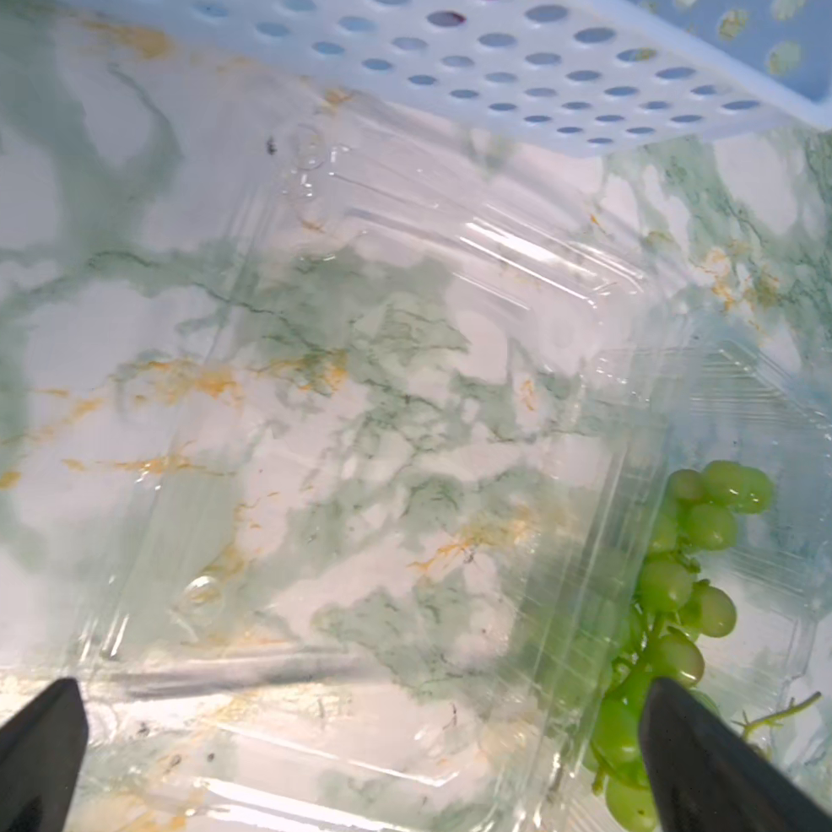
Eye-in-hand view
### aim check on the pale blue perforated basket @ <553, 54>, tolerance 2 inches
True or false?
false

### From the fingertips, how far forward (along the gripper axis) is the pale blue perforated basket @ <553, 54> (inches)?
3.7 inches.

